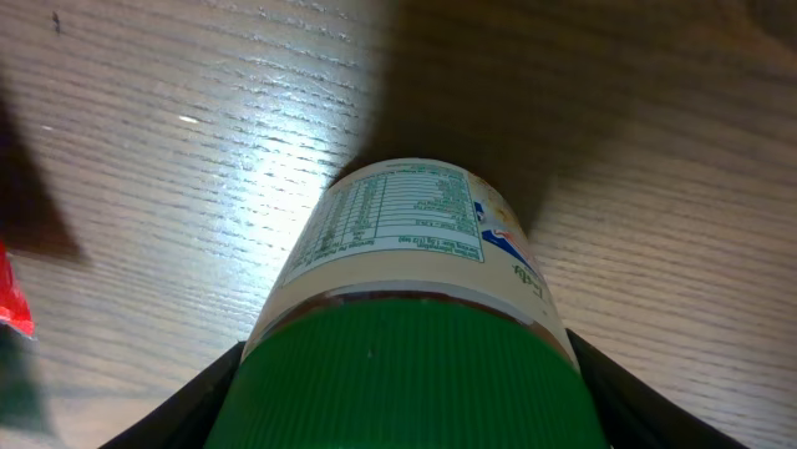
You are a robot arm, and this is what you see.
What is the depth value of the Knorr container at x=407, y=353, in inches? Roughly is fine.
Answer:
2 inches
